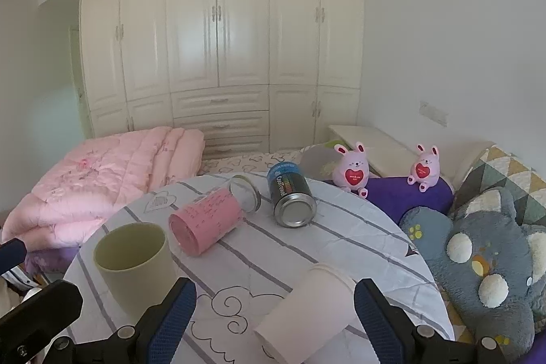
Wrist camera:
Q: If the arm is centered on the pink tumbler and needs to be centered on the white paper cup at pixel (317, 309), does it move right or left in the camera view?
A: Right
Q: If the rule is 'grab the pink tumbler unless it is farther from the camera than the white paper cup', should the pink tumbler be grabbed?
A: No
Q: To help someone find the white paper cup, should I tell them to look right of the pink tumbler in the image?
A: Yes
Q: If the picture were mirrored top-to-bottom, would the white paper cup then sit nearer the bottom edge than the pink tumbler?
A: No
Q: Lowering the maximum range of a depth filter until one of the white paper cup or the pink tumbler is dropped, which goes first?
A: The pink tumbler
